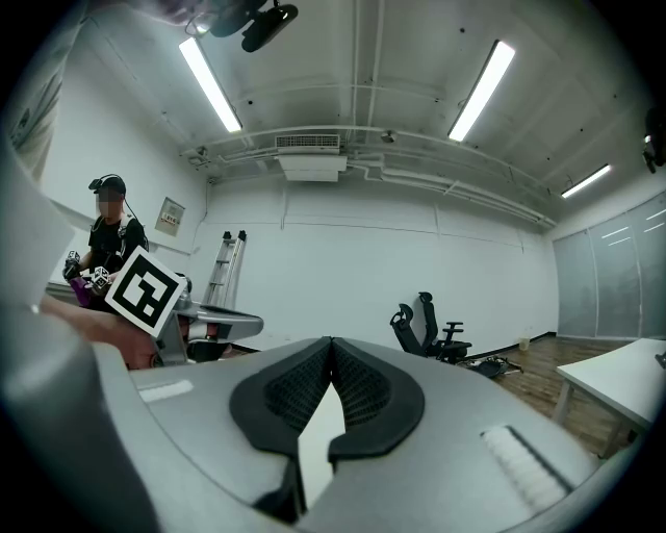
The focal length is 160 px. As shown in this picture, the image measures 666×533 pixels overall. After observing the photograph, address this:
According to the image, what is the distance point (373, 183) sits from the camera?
3744mm

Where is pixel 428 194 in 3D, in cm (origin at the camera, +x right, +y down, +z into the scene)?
(260.6, -182.8, 358.5)

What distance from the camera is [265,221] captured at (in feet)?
12.134

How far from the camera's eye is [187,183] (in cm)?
318.5

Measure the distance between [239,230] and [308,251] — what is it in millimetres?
1900

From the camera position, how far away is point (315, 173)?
323.8cm

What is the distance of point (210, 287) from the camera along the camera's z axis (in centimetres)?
313.2

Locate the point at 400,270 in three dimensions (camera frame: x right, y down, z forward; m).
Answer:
(1.515, 0.119, 3.197)

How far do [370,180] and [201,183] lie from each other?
15.571 feet

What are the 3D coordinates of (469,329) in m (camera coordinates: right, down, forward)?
(3.174, 1.455, 2.758)

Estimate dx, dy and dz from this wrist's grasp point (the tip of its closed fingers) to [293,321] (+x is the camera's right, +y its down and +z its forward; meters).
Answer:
(-0.680, 1.097, 3.014)

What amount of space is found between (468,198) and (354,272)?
333.0cm

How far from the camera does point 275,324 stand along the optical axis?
312.9 centimetres

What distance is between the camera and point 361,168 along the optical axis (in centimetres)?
289.8

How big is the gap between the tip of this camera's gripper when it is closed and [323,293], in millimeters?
3148

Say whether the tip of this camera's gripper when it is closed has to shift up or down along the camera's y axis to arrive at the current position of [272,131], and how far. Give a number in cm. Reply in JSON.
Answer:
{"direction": "up", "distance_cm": 247.8}

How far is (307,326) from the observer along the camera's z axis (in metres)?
3.078

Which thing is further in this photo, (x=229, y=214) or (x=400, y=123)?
(x=229, y=214)

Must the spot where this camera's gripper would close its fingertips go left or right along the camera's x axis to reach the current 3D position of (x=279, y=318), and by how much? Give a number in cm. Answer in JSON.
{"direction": "left", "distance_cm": 99.3}

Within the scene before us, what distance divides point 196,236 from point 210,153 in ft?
7.496

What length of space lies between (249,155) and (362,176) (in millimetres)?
2855

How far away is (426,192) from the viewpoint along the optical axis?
3605 millimetres

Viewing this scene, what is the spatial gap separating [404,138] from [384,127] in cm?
54.9
